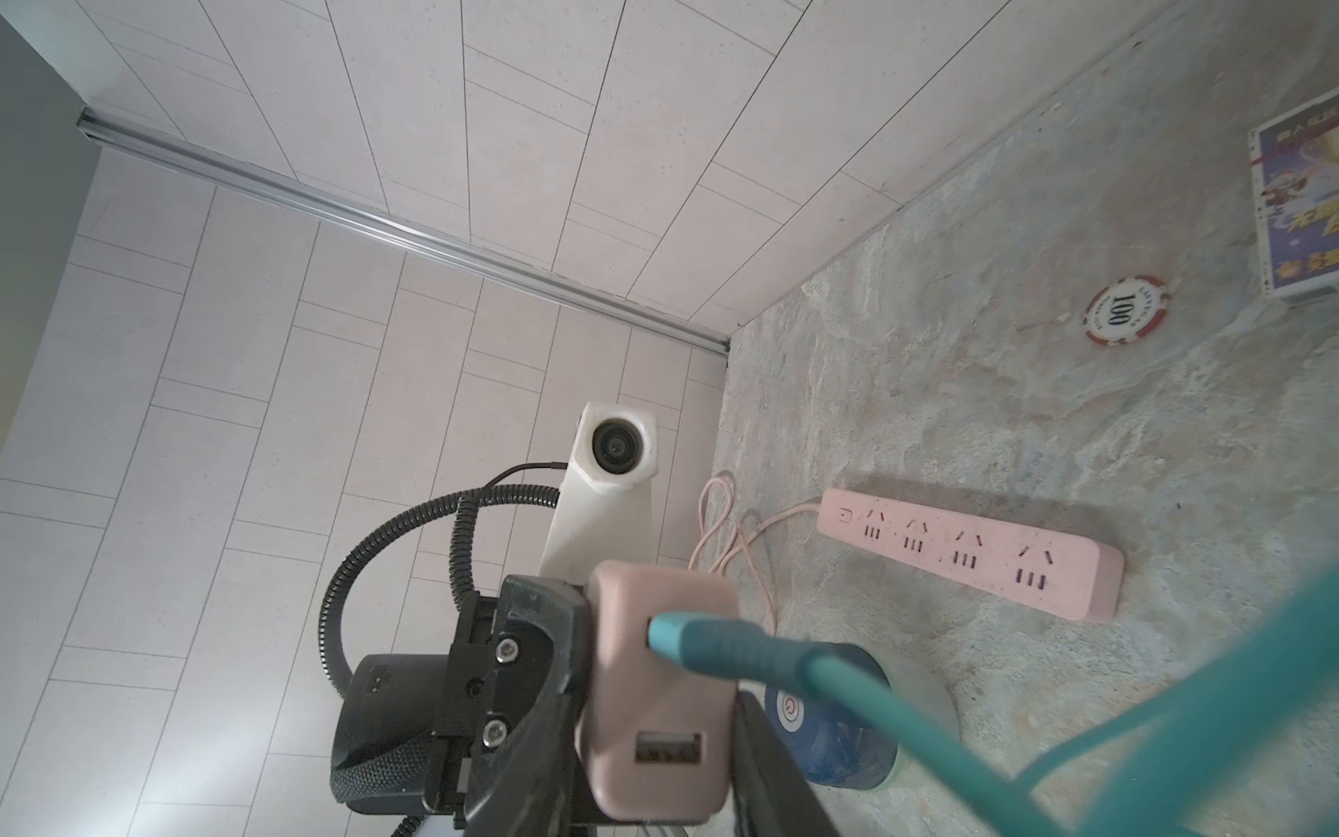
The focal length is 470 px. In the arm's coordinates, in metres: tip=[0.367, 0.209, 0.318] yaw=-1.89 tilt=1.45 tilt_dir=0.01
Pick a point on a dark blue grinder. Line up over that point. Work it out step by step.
Dark blue grinder: at (817, 747)
Where the gripper would land: right of the picture
Offset right in the picture ≈ -0.186 m
Offset up in the picture ≈ 0.048 m
Picture right, in the arm's axes = (cos(yaw), sin(yaw)) = (cos(-1.89), sin(-1.89)) = (-0.314, -0.949)
Picture up, in the arm's axes = (-sin(yaw), cos(yaw)) = (0.949, -0.314)
Move = offset right × picture right + offset up × picture up = -0.186 × (-0.314, -0.949) + 0.048 × (0.949, -0.314) = (0.104, 0.161) m
Target = tip + move = (0.367, 0.209) + (0.104, 0.161) = (0.471, 0.370) m
Distance to move = √(0.104² + 0.161²) = 0.192 m
Lined up before moving (within 0.02 m)? 0.192 ≥ 0.02, so no
